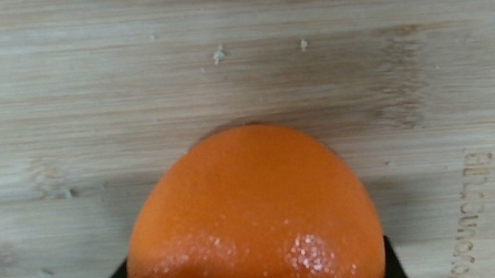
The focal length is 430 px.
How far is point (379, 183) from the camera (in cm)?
15.5
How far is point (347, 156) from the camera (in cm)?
14.9
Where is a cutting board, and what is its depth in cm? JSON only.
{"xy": [401, 29], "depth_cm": 12.8}
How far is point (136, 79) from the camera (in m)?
0.13
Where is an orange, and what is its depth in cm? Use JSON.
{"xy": [258, 250], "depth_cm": 10.4}
